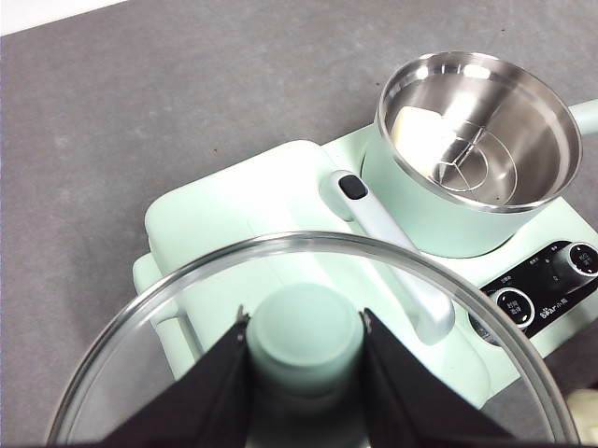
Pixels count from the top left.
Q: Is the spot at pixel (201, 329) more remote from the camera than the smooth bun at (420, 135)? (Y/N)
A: N.
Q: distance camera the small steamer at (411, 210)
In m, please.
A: 0.330 metres.
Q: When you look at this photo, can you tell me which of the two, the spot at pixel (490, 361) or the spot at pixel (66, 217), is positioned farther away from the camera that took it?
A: The spot at pixel (66, 217).
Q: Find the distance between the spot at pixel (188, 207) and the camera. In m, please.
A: 0.336 metres.
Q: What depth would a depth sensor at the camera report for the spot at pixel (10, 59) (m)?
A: 0.516 metres.
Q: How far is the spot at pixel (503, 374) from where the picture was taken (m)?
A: 0.320 metres.
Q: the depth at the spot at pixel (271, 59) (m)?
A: 0.548 metres.
